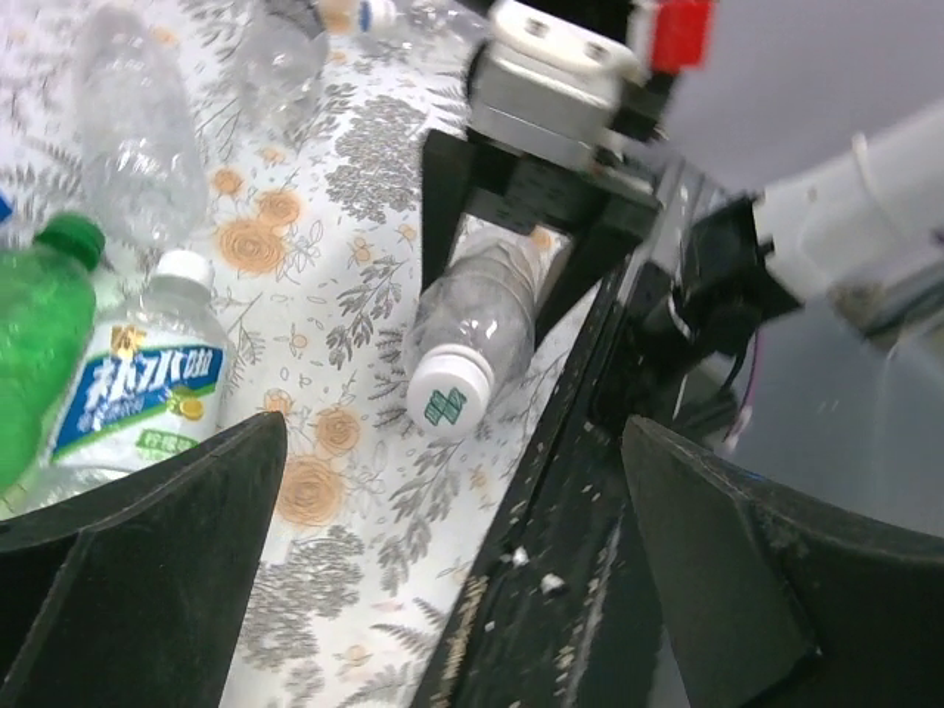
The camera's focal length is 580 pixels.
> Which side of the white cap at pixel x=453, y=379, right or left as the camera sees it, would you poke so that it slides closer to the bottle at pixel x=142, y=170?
Right
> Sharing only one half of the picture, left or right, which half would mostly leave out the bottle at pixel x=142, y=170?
Right
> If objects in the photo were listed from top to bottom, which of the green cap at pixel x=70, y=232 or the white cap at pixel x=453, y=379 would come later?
The white cap
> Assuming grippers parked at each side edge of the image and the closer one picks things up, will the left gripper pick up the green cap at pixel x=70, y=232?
Yes
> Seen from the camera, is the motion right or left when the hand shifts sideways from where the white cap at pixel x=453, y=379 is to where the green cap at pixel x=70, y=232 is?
Left
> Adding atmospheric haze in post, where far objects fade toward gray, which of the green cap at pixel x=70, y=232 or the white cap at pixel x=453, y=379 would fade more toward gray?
The green cap
